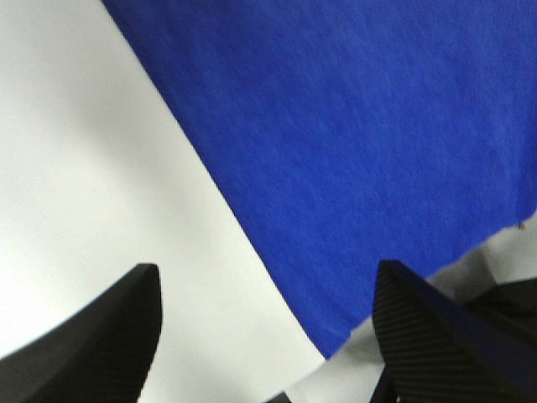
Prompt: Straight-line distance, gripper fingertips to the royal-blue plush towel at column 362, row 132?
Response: about 16.5 centimetres

